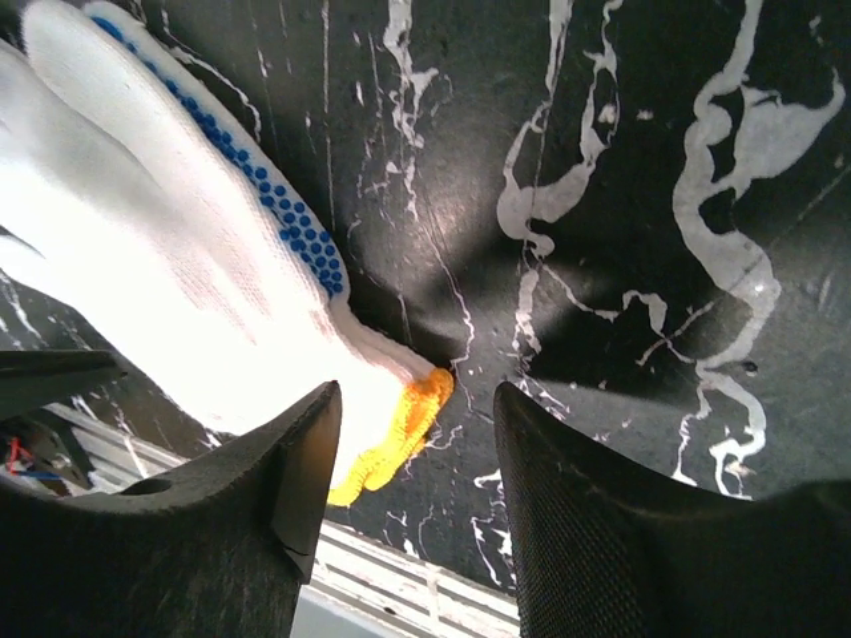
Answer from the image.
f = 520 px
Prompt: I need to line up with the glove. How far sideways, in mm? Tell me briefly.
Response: Approximately 85 mm left.

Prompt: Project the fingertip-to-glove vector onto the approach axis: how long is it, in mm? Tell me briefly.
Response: 51 mm in the pointing direction.

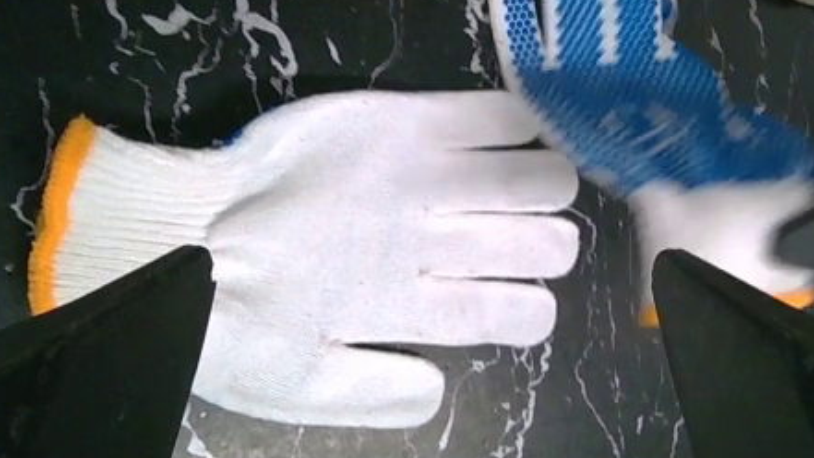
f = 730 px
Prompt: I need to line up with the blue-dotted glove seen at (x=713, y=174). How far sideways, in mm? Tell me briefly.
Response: Approximately 101 mm right.

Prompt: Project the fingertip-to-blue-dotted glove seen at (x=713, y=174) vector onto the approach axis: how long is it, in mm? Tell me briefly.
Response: 87 mm in the pointing direction.

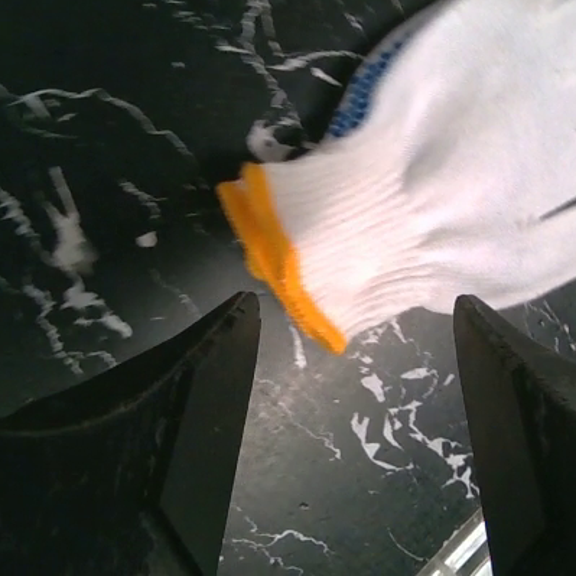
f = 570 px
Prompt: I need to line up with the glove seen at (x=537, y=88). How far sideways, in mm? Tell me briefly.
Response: Approximately 76 mm right.

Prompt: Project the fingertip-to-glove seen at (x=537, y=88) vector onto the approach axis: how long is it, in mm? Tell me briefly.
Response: 120 mm in the pointing direction.

